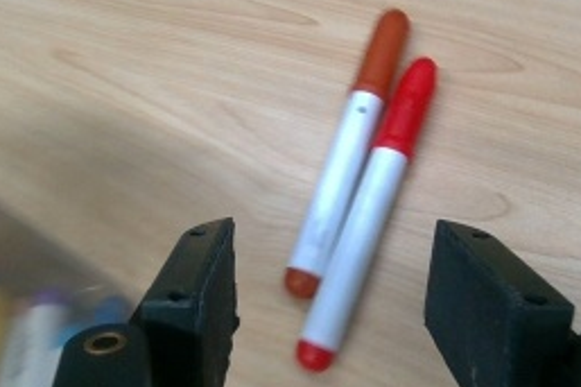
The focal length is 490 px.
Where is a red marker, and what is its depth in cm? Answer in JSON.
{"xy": [326, 324], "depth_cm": 17.9}
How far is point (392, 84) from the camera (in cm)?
21.3
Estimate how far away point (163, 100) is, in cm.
25.1
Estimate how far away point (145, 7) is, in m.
0.277
